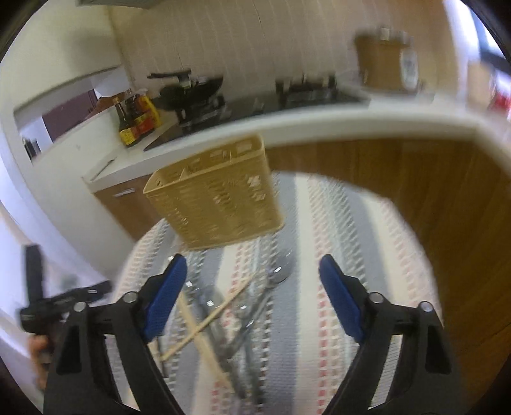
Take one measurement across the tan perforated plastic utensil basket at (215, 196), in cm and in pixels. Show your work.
Physical span ≈ 15.9 cm
Edges: (199, 153), (226, 244)
Span in the image = √((226 - 199)² + (244 - 153)²) = 95 px
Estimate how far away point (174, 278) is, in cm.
9.5
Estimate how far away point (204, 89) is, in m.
0.587
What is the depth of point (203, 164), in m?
0.310
